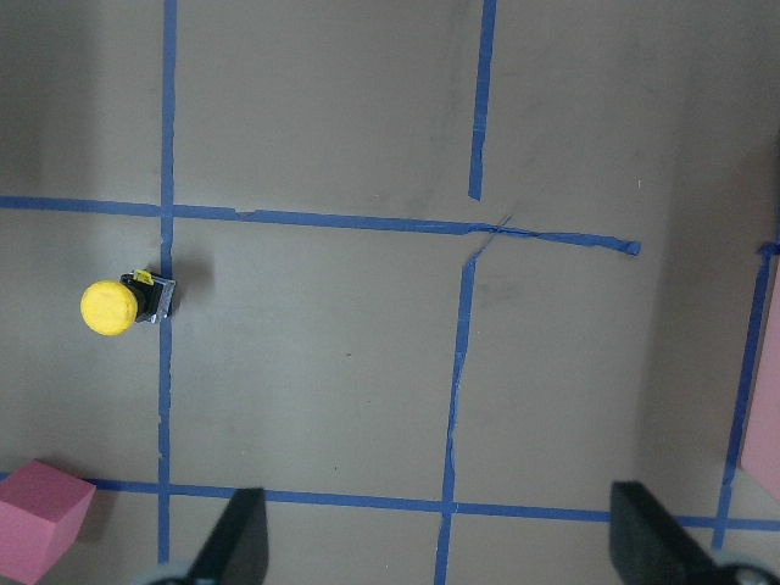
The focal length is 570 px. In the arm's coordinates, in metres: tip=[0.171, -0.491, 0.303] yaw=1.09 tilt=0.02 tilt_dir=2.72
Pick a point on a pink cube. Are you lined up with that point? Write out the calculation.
Pink cube: pixel (44, 502)
Going straight down, the gripper lands at: (411, 335)
Gap right in the image ≈ -0.290 m
Gap up in the image ≈ -0.120 m
Image right, in the arm's axes = (cos(yaw), sin(yaw)) = (cos(1.09), sin(1.09)) = (0.462, 0.887)
Image up, in the arm's axes = (-sin(yaw), cos(yaw)) = (-0.887, 0.462)
Move = gap right · image right + gap up · image up = -0.290 · (0.462, 0.887) + (-0.120) · (-0.887, 0.462) = (-0.028, -0.313) m
New position = tip + move = (0.171, -0.491) + (-0.028, -0.313) = (0.143, -0.804) m
Length of the move = √((-0.028)² + (-0.313)²) = 0.314 m
Lined up (within 0.02 m)? 0.314 ≥ 0.02, so no
